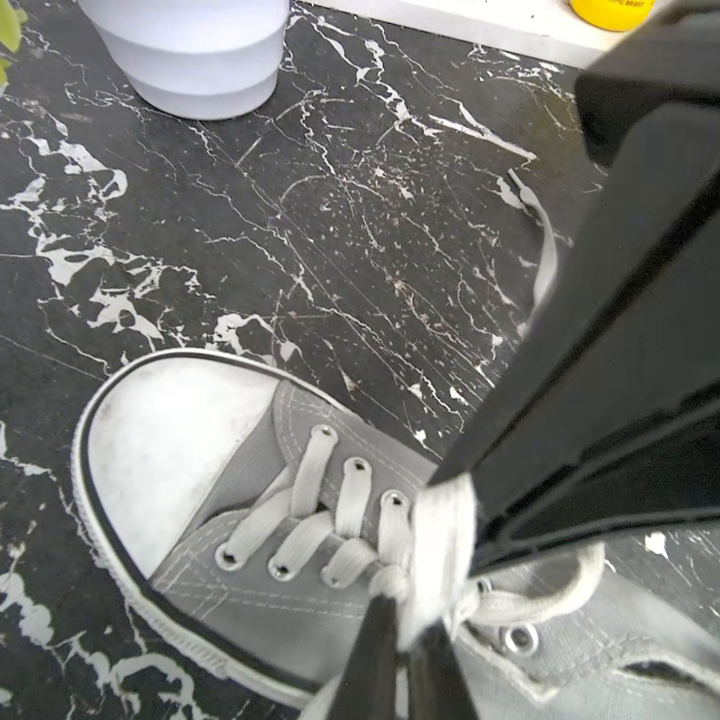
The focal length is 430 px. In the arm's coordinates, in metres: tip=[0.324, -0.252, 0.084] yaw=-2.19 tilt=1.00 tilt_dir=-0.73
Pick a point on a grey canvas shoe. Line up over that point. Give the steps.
Grey canvas shoe: pixel (247, 497)
Where the gripper would land: (372, 623)
Error right in the picture ≈ -0.045 m
Error up in the picture ≈ 0.032 m
Picture right, in the arm's axes = (cos(yaw), sin(yaw)) = (cos(-2.19), sin(-2.19)) = (-0.580, -0.814)
Picture up, in the arm's axes = (-sin(yaw), cos(yaw)) = (0.814, -0.580)
Move = error right · picture right + error up · picture up = -0.045 · (-0.580, -0.814) + 0.032 · (0.814, -0.580) = (0.052, 0.018) m
Goal = tip + move = (0.324, -0.252) + (0.052, 0.018) = (0.376, -0.234) m
Distance to move = √(0.052² + 0.018²) = 0.055 m
Already lined up (within 0.02 m)? 0.055 ≥ 0.02, so no
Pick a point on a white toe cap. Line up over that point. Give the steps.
White toe cap: pixel (178, 414)
Where the gripper would land: (372, 623)
Error right in the picture ≈ -0.070 m
Error up in the picture ≈ 0.056 m
Picture right, in the arm's axes = (cos(yaw), sin(yaw)) = (cos(-2.19), sin(-2.19)) = (-0.580, -0.814)
Picture up, in the arm's axes = (-sin(yaw), cos(yaw)) = (0.814, -0.580)
Move = error right · picture right + error up · picture up = -0.070 · (-0.580, -0.814) + 0.056 · (0.814, -0.580) = (0.086, 0.025) m
Goal = tip + move = (0.324, -0.252) + (0.086, 0.025) = (0.410, -0.227) m
Distance to move = √(0.086² + 0.025²) = 0.090 m
Already lined up (within 0.02 m)? 0.090 ≥ 0.02, so no
